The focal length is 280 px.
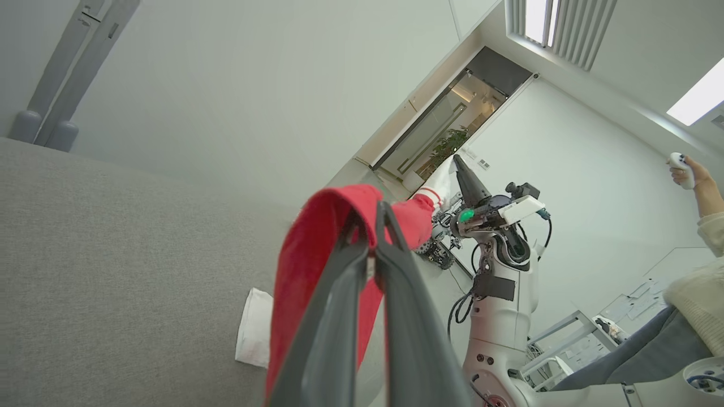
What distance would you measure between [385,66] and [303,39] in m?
0.373

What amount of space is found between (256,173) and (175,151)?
12.15 inches

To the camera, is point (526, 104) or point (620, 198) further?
point (526, 104)

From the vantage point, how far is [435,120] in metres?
4.006

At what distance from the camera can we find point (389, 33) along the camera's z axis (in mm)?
965

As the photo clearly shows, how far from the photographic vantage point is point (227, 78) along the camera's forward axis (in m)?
0.762

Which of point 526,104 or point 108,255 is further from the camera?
point 526,104

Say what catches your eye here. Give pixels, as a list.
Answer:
- red cloth [317,242]

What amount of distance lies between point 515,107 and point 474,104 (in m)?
0.619

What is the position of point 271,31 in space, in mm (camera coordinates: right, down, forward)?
(-248, -447, 740)

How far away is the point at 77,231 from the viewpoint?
0.313 m

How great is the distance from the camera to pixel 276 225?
2.135 feet

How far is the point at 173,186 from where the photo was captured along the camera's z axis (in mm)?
495

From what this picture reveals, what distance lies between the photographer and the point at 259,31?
72.1cm

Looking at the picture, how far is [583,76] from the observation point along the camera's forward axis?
8.847ft

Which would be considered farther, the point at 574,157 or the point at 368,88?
the point at 574,157

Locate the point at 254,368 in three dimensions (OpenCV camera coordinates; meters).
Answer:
(-0.146, 0.236, 0.364)

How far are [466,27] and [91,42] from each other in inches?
48.16
